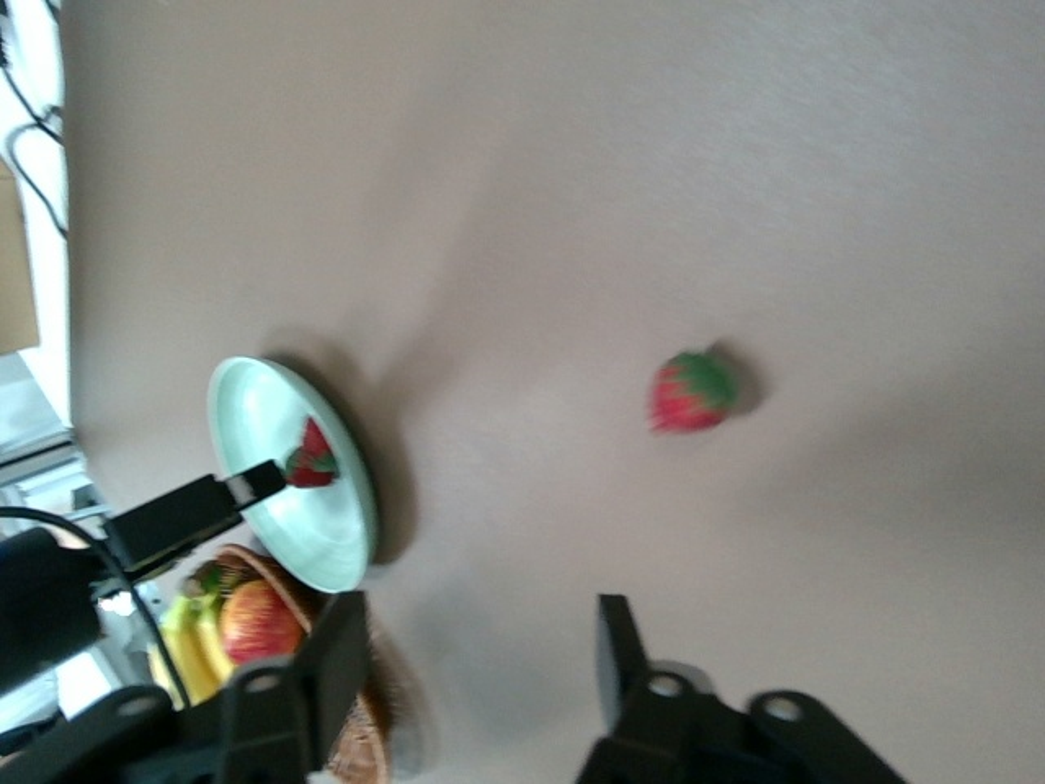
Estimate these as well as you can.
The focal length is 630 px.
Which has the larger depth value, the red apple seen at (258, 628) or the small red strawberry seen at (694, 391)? The red apple.
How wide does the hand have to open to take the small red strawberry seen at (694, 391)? Approximately 3.4 centimeters.
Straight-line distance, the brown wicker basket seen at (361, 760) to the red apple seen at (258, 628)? Approximately 16.7 centimeters.
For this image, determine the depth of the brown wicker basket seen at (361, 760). Approximately 61.3 centimeters.
